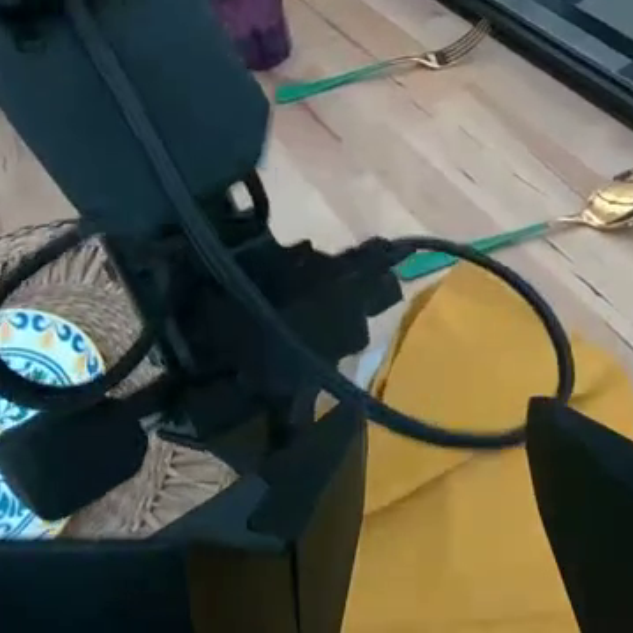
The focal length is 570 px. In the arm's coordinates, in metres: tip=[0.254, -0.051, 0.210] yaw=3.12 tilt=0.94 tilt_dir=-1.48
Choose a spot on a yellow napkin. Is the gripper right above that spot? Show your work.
Yellow napkin: at (455, 573)
Spot straight below the gripper: (479, 586)
Offset right in the image ≈ -0.011 m
Offset up in the image ≈ 0.006 m
Image right, in the arm's axes = (cos(yaw), sin(yaw)) = (cos(3.12), sin(3.12)) = (-1.000, 0.022)
Image up, in the arm's axes = (-sin(yaw), cos(yaw)) = (-0.022, -1.000)
Move = offset right × image right + offset up × image up = -0.011 × (-1.000, 0.022) + 0.006 × (-0.022, -1.000) = (0.011, -0.006) m
New position = tip + move = (0.254, -0.051) + (0.011, -0.006) = (0.265, -0.057) m
Length of the move = √(0.011² + (-0.006)²) = 0.013 m
Lined up (within 0.02 m)? 0.013 < 0.02, so yes
